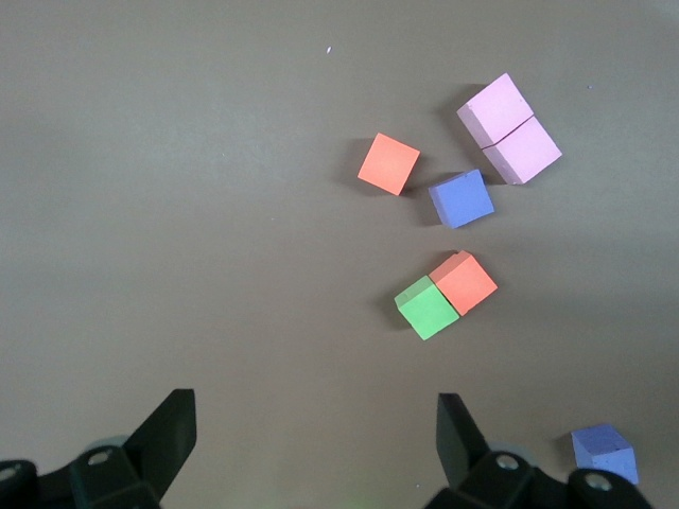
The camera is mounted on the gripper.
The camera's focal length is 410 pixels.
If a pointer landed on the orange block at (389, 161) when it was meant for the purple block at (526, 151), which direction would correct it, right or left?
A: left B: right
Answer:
B
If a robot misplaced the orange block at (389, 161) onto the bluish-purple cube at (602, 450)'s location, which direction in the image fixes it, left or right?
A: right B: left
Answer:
B
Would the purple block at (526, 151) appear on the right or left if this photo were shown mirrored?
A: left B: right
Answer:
A
